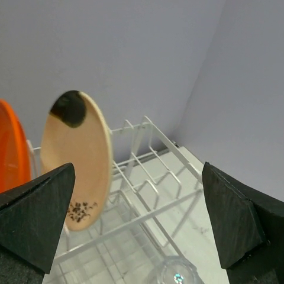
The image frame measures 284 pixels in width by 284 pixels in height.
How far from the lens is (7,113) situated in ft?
0.653

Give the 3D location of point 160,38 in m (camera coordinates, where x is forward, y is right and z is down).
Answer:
(0.479, 0.039, -0.216)

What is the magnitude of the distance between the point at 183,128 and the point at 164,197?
256 mm

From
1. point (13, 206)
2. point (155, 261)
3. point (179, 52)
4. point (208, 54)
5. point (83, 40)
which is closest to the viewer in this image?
point (13, 206)

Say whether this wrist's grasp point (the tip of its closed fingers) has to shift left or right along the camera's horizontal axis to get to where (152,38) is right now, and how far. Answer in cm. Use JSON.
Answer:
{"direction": "right", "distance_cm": 2.5}

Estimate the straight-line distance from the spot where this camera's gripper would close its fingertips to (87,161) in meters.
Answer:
0.118

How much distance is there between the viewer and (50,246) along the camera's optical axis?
11.4 centimetres

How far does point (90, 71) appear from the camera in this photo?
42.7 centimetres

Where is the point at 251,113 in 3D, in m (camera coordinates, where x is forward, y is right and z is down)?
(0.559, 0.267, -0.070)

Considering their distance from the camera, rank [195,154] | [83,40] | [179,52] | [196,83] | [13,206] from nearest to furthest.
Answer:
[13,206], [83,40], [179,52], [196,83], [195,154]

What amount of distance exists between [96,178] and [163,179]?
1.421ft

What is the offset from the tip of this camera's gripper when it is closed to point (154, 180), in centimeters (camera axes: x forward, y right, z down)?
(49.4, 3.7, 8.9)

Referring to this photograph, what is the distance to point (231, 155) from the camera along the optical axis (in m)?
0.639

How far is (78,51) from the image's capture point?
0.388 metres

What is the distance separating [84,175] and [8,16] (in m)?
0.231

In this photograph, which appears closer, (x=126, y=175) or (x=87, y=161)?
(x=87, y=161)

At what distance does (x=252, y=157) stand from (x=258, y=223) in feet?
1.876

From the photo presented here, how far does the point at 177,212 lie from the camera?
580 millimetres

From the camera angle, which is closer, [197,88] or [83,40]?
[83,40]

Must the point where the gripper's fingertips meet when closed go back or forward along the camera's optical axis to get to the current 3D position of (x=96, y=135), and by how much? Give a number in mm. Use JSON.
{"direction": "forward", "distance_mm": 83}

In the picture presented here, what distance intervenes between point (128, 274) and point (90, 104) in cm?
36.9

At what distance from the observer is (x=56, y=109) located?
27.7cm

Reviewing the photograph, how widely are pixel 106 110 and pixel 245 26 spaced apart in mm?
364

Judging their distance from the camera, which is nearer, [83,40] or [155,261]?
[83,40]

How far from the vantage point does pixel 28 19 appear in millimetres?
314

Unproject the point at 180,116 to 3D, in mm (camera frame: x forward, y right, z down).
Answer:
(738, 123, -82)

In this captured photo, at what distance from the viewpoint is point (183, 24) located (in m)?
0.494
